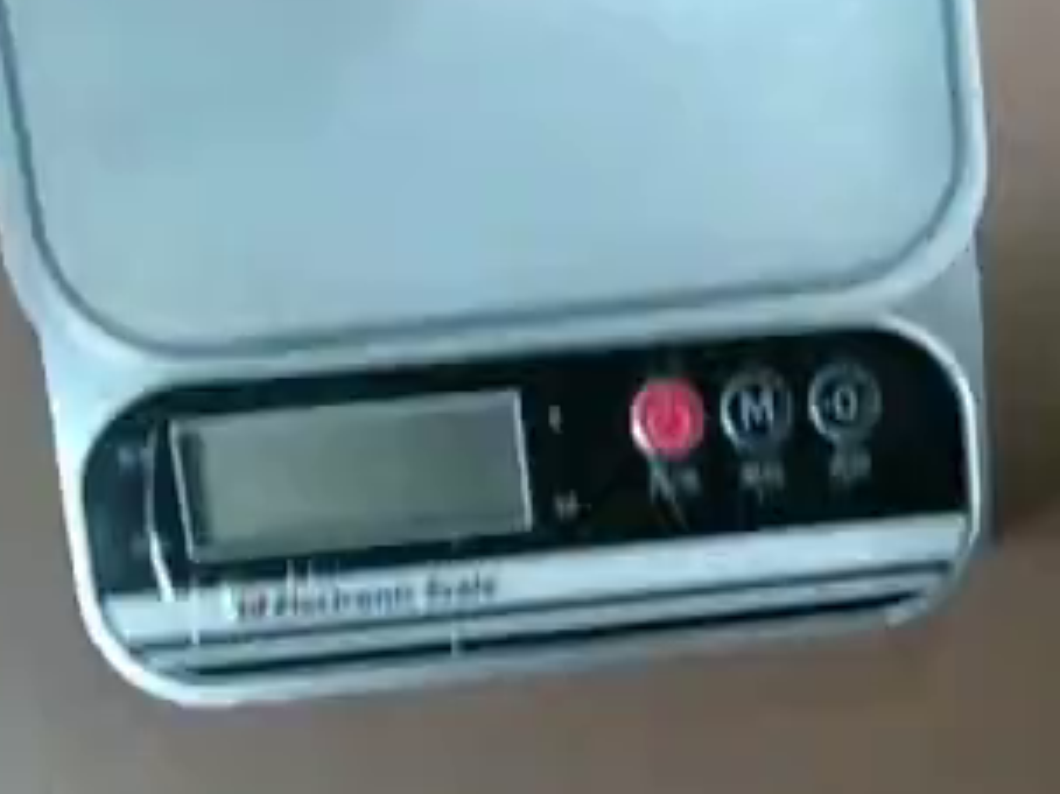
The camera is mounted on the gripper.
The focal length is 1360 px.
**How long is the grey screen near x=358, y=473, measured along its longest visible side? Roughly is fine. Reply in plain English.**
Maybe 5 centimetres.

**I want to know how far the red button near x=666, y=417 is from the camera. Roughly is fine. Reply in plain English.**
About 22 centimetres.

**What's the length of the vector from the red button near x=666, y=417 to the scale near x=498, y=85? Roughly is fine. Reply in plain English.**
They're about 6 centimetres apart.

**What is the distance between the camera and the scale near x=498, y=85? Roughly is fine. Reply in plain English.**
The camera is 20 centimetres from the scale near x=498, y=85.

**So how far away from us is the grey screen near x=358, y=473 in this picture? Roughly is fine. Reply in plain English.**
Roughly 22 centimetres.

